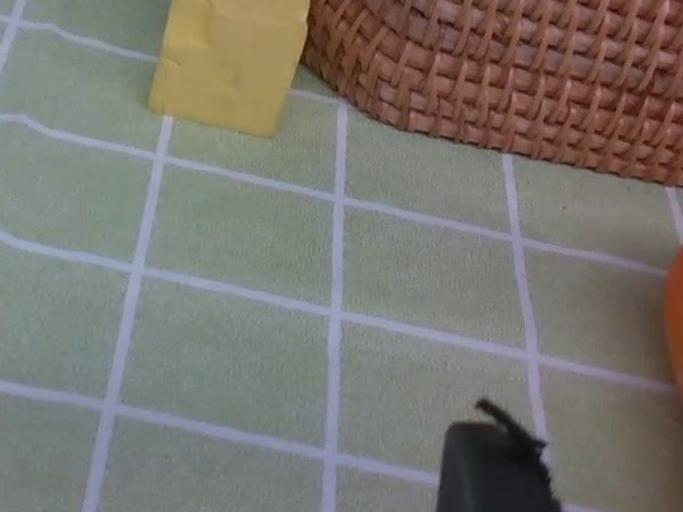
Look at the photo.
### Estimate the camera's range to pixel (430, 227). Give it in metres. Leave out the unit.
0.306

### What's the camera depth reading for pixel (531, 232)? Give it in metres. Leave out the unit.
0.316

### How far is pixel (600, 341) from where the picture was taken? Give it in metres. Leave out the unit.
0.296

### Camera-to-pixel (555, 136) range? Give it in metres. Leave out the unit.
0.330

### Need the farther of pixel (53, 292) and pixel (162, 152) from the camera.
pixel (162, 152)

